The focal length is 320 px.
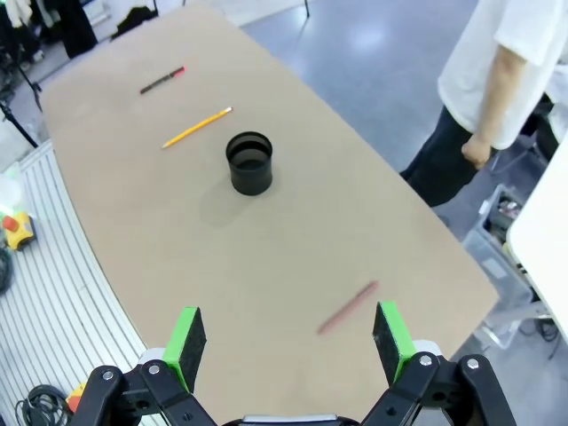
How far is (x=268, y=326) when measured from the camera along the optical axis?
1.773ft

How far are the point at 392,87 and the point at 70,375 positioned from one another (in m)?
2.269

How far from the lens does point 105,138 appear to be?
670 millimetres

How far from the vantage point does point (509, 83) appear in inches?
22.78

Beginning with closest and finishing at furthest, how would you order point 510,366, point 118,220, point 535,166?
point 118,220 → point 510,366 → point 535,166

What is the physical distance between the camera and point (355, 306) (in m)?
0.555

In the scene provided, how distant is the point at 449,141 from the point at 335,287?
2.215 ft

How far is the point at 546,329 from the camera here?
1.415m

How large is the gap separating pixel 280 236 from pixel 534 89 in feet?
2.442

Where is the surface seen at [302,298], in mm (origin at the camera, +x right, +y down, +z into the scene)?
(33, 137, 559)

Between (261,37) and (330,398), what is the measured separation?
2.346 m

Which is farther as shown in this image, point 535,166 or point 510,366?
point 535,166

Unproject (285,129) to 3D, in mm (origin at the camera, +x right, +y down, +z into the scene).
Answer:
(4, -200, 684)

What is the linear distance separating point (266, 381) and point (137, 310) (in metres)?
0.267

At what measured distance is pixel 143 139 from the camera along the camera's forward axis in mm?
668

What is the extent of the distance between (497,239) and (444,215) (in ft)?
1.094

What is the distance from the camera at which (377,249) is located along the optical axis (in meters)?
0.595

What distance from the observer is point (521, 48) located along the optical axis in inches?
19.09

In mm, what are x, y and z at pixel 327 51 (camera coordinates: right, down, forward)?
(312, -1224, 2091)

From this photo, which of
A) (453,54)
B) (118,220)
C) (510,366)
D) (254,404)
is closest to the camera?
(254,404)

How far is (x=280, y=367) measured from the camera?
0.515m

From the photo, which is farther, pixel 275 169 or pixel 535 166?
pixel 535 166
